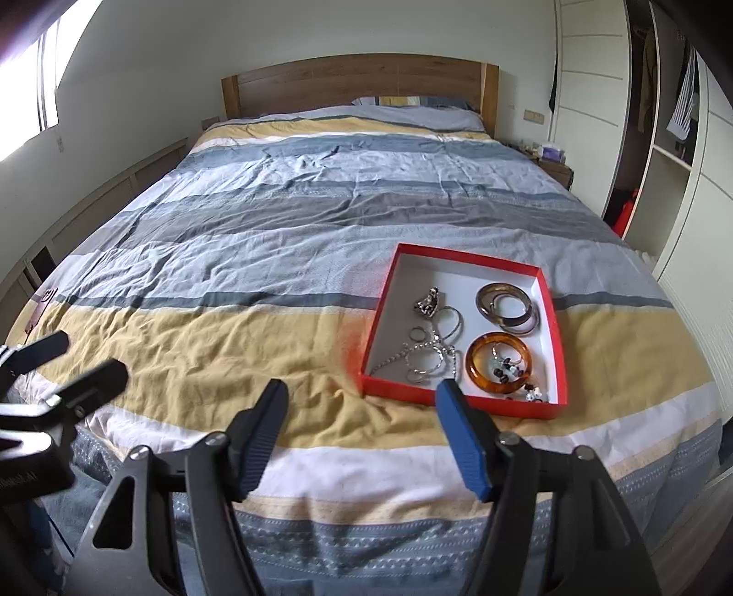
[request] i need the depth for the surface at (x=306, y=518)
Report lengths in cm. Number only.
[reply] 17.3
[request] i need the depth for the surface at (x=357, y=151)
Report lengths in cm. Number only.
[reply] 90.2
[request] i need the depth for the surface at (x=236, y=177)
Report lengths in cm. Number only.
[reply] 77.1
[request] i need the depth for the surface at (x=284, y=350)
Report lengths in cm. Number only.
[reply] 29.7
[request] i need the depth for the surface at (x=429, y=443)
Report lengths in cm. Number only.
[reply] 22.3
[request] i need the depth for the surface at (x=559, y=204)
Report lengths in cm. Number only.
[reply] 58.7
